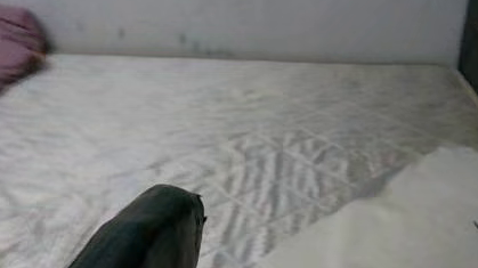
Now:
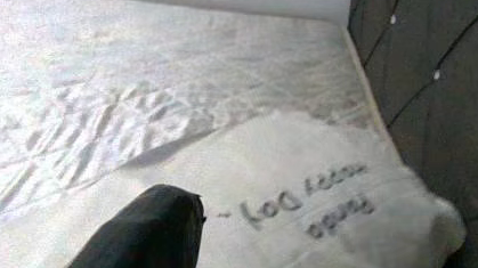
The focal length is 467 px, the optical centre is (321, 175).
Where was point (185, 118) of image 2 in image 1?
[343, 159]
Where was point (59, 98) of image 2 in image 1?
[236, 148]
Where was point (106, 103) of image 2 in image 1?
[274, 150]
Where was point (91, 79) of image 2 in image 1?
[255, 130]
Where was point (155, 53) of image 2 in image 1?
[298, 105]
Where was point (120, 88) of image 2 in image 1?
[280, 137]
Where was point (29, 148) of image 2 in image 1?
[228, 191]
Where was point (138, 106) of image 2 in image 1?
[301, 151]
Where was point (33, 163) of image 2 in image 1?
[236, 203]
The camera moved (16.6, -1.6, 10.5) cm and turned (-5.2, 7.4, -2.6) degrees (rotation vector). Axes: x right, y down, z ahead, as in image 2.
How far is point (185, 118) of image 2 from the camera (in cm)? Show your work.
Same point in image 1: (343, 159)
Lens distortion: small
With the camera's turn undone = (343, 159) rotated by (5.2, -7.4, 2.6) degrees = (284, 116)
Disparity in x = 284 - 185 = 99 px
Pixels from centre = 284 - 321 = -37 px
Depth = (focal length * move right - pixels from centre * move ahead) / disparity = (467 * 16.6 - (-37) * 10.5) / 99 = (7752.2 - (-388.5)) / 99 = 8140.7 / 99 = 82.2 cm
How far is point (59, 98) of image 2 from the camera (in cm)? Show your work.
Same point in image 1: (236, 148)
Lens distortion: small
With the camera's turn undone = (236, 148) rotated by (5.2, -7.4, 2.6) degrees = (173, 98)
Disparity in x = 173 - 59 = 114 px
Pixels from centre = 173 - 321 = -148 px
Depth = (focal length * move right - pixels from centre * move ahead) / disparity = (467 * 16.6 - (-148) * 10.5) / 114 = (7752.2 - (-1554)) / 114 = 9306.2 / 114 = 81.6 cm
